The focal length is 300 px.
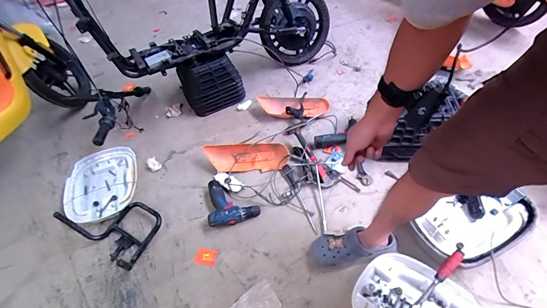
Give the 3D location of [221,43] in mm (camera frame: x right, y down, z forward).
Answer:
(-239, -511, 1385)

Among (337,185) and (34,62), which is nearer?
(337,185)

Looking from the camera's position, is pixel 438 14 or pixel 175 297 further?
pixel 175 297

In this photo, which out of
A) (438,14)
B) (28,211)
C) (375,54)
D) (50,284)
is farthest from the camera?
(375,54)

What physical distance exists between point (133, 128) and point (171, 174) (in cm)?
36.2

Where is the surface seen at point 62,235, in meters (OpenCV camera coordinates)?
(-0.742, 0.287, 1.058)

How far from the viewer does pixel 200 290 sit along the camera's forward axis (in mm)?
911

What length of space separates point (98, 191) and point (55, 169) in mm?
301

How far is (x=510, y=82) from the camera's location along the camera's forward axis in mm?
465

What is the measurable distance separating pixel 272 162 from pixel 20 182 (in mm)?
1023

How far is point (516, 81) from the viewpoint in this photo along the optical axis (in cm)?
45.4

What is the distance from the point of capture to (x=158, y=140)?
4.465 feet

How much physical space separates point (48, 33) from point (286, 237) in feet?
6.75

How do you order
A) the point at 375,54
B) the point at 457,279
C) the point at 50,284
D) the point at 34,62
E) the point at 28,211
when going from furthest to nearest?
the point at 375,54 → the point at 34,62 → the point at 28,211 → the point at 50,284 → the point at 457,279

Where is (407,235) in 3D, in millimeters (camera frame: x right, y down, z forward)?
(502, 305, 1124)

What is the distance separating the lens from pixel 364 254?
89.6cm

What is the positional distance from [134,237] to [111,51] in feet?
2.20

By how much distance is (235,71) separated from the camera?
4.697 ft

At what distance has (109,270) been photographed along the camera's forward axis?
97.6cm

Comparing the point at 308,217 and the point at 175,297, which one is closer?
the point at 175,297

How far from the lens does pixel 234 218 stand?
1032mm

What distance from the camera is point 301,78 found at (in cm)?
159.9

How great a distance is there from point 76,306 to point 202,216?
454 mm
